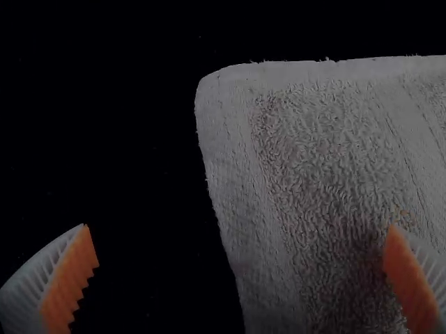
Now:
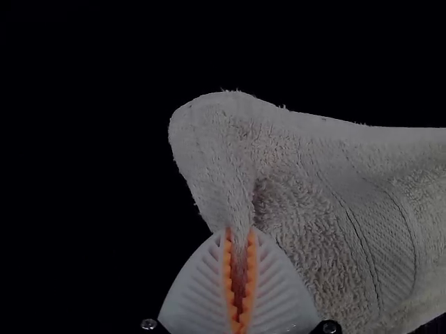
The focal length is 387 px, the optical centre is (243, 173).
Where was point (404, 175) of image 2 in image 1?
out of view
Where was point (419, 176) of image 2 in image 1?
out of view
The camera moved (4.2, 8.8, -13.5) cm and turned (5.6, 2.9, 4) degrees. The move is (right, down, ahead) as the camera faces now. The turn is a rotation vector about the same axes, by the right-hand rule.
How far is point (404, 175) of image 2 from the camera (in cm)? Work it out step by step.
Match in image 1: out of view, so can't triangulate
Depth ≈ 16.6 cm
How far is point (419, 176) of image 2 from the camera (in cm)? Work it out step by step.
Match in image 1: out of view, so can't triangulate
Depth ≈ 16.7 cm
